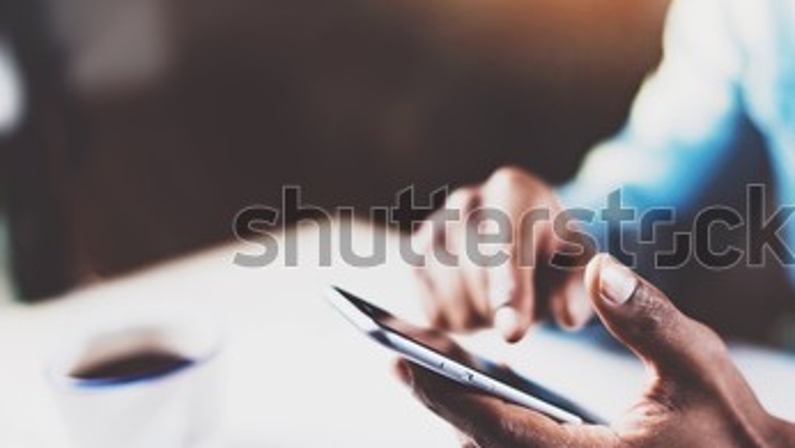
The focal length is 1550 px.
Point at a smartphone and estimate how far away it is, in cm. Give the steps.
Pixel: (453, 359)
Opposite edges: (327, 297), (596, 423)
Size in pixels = √((596 - 327)² + (423 - 297)²) = 297 px
True size ≈ 13.9 cm
Distance = focal length × true size / size in pixels = 1550 × 13.9 / 297 = 72.5 cm
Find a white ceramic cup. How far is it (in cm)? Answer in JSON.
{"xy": [141, 405], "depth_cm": 74.7}
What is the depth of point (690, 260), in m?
0.964
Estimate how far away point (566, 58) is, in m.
0.969
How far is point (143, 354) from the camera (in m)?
0.795
